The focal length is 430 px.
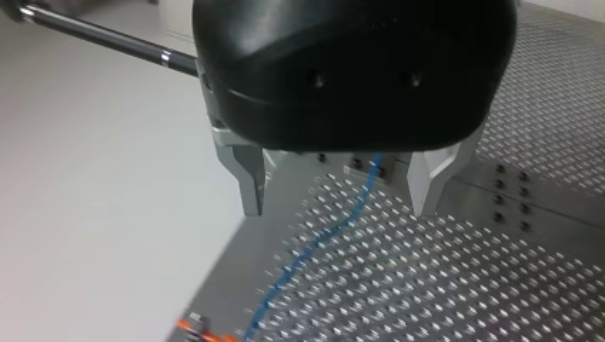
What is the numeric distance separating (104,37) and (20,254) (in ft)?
2.098

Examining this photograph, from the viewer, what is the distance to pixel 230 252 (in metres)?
0.404

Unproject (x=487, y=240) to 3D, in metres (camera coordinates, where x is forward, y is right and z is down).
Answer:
(0.464, 0.192, 0.059)

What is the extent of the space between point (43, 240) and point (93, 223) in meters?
0.117

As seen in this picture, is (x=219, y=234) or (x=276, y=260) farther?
(x=219, y=234)

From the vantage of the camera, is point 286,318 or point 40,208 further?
point 40,208

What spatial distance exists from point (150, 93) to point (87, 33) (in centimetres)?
85.0

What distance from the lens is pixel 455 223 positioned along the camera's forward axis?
475 mm

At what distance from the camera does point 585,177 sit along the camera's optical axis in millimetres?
570

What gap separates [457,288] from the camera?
0.414 meters

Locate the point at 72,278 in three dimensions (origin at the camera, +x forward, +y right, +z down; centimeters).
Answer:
(101.9, -55.1, 22.1)

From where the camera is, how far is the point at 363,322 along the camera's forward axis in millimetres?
374

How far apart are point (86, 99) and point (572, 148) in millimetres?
1435

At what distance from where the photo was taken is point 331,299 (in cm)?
38.5

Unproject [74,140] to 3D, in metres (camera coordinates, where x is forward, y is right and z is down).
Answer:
(1.331, -0.711, -0.135)

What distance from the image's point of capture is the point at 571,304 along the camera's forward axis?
0.421 m

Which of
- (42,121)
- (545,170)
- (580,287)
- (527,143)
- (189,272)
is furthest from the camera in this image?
(42,121)

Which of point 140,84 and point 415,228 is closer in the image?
point 415,228

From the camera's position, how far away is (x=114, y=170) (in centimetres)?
126.9

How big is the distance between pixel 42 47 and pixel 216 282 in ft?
5.587

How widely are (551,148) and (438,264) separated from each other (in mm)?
301

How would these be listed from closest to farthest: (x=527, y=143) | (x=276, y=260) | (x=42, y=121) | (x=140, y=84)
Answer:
(x=276, y=260)
(x=527, y=143)
(x=42, y=121)
(x=140, y=84)

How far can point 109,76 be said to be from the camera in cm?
158.5
